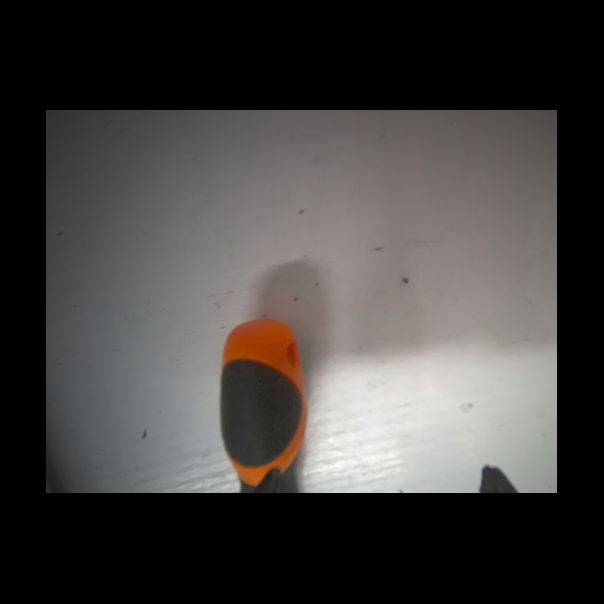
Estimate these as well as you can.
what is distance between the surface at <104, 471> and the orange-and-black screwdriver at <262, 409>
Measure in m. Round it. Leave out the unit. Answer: 0.07
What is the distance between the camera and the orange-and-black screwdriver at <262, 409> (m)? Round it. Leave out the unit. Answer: 0.11
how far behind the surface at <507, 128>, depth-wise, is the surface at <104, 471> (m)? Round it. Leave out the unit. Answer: 0.05
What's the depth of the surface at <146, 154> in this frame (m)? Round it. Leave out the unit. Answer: 0.13
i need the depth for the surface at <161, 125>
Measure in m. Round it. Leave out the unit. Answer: 0.12
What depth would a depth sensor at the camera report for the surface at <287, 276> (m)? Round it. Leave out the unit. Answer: 0.13
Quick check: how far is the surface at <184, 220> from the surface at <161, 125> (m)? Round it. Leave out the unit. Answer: 0.03
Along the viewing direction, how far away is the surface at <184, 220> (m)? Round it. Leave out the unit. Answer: 0.13
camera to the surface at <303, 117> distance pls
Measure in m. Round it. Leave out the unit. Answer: 0.12
